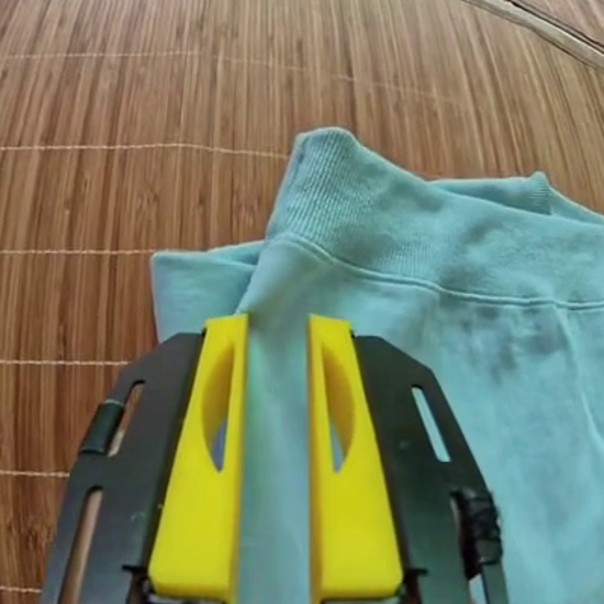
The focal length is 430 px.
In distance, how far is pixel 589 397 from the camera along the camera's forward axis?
0.785ft

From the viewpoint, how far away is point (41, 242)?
18.6 cm

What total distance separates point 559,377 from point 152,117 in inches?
11.09

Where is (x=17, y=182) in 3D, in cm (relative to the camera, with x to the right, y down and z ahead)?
(-14.6, -6.5, 18.7)

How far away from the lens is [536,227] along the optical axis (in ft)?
0.839

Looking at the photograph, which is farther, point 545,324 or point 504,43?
point 504,43

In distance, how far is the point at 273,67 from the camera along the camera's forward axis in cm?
24.5

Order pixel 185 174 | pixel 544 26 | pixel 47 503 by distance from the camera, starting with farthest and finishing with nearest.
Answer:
pixel 544 26 > pixel 185 174 > pixel 47 503

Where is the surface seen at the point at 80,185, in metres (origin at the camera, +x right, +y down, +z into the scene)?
(-0.112, -0.061, 0.198)

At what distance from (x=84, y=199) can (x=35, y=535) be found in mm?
168

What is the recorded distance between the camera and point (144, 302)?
0.641 ft

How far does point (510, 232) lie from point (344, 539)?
0.233 meters

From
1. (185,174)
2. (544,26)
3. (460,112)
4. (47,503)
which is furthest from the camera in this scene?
(544,26)

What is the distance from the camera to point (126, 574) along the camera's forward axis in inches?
2.20

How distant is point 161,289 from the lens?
17.8 cm

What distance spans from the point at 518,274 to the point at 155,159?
0.219 metres

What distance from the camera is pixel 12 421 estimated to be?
0.166 m

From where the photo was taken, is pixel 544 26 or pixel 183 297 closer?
pixel 183 297

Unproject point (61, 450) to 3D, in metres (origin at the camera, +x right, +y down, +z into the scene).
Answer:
(-0.111, 0.068, 0.170)

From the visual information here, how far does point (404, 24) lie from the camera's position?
0.290m

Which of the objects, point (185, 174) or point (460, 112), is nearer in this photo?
point (185, 174)

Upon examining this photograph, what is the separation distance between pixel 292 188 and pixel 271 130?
0.190ft
